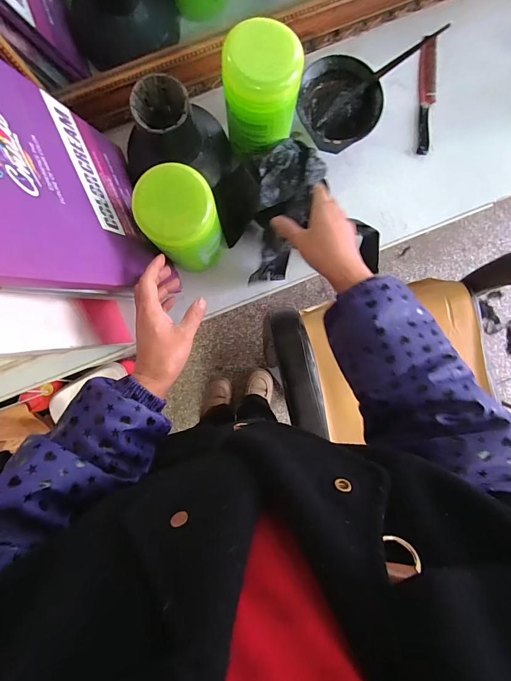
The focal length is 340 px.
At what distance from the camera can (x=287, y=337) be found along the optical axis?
62.0cm

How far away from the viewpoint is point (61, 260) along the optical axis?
1.002 ft

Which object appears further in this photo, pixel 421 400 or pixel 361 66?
pixel 361 66

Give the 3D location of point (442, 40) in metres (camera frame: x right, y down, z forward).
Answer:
(0.297, -0.477, 0.543)

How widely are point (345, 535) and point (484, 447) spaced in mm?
157

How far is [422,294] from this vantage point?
874mm

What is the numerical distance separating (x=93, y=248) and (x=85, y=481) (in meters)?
0.227

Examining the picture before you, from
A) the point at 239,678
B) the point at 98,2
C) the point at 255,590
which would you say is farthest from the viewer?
the point at 98,2

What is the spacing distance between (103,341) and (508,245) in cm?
147.7

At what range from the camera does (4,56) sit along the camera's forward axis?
15.18 inches

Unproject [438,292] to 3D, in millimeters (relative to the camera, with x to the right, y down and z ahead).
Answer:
(460, -120, 860)

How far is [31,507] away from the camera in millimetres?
267

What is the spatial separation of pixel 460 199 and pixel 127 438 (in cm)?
60.0

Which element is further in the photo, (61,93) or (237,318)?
(237,318)

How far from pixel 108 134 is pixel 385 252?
1024 mm

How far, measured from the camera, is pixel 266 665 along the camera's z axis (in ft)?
0.490

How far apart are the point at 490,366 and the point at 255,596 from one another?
143.8 centimetres

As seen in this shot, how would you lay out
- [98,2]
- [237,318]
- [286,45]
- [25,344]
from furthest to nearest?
[237,318], [98,2], [286,45], [25,344]

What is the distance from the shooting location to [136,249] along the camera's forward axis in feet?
1.458

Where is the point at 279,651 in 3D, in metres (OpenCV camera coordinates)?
(0.011, 0.140, 0.154)

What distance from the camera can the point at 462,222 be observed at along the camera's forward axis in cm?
131.9

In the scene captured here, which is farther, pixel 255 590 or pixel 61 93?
pixel 61 93

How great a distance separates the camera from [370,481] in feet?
0.770
